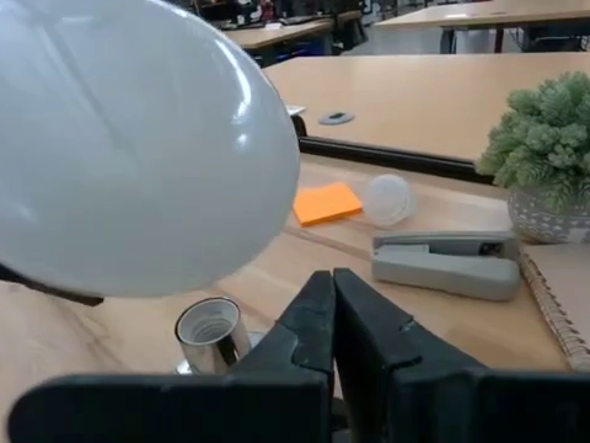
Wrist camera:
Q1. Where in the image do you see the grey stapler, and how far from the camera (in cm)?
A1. (448, 261), 33 cm

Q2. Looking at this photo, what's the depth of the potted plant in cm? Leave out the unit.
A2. 30

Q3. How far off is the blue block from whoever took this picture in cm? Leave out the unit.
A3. No blue block in view.

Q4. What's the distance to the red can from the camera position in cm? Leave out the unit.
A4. Not in this picture.

